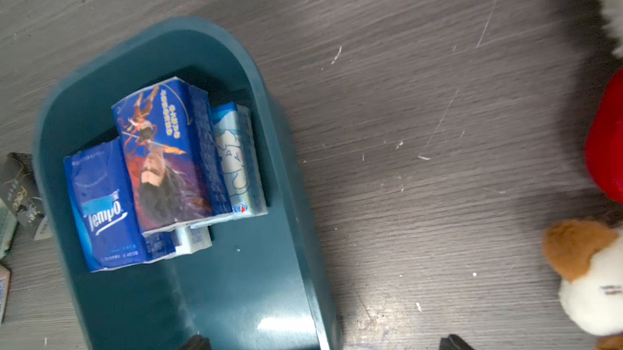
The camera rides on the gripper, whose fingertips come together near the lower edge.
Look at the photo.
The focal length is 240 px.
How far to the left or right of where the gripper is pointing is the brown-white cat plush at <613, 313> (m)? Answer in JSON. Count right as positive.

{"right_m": 0.143}

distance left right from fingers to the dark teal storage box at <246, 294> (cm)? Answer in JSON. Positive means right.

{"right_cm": -7.2}

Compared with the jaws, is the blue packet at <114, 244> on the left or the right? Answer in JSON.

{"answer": "left"}

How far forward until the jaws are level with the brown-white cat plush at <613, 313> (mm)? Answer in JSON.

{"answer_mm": 26}

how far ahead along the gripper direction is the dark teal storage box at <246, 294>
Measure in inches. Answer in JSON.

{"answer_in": 3.5}

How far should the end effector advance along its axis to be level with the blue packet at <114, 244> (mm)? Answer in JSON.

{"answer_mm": 63}

